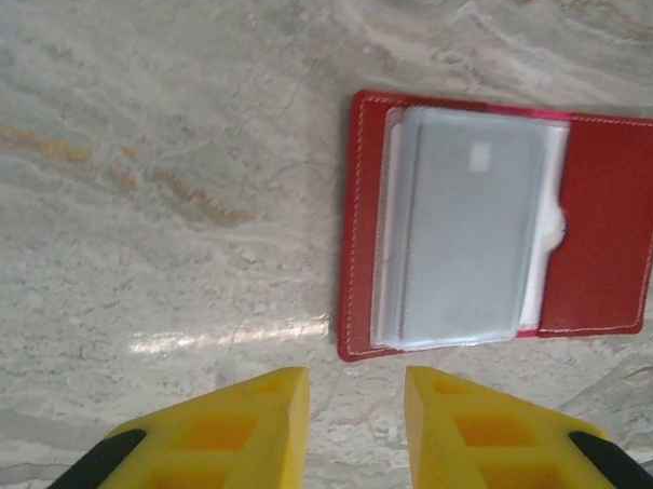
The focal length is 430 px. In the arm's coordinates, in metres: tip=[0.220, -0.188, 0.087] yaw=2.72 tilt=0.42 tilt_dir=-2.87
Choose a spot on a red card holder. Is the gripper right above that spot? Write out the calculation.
Red card holder: pixel (620, 157)
Where the gripper would land: (292, 288)
Gap right in the picture ≈ 0.148 m
Gap up in the picture ≈ 0.050 m
Picture right, in the arm's axes = (cos(yaw), sin(yaw)) = (cos(2.72), sin(2.72)) = (-0.912, 0.409)
Picture up, in the arm's axes = (-sin(yaw), cos(yaw)) = (-0.409, -0.912)
Move = gap right × picture right + gap up × picture up = 0.148 × (-0.912, 0.409) + 0.050 × (-0.409, -0.912) = (-0.155, 0.015) m
New position = tip + move = (0.220, -0.188) + (-0.155, 0.015) = (0.065, -0.173) m
Length of the move = √((-0.155)² + 0.015²) = 0.156 m
Lined up (within 0.02 m)? 0.156 ≥ 0.02, so no
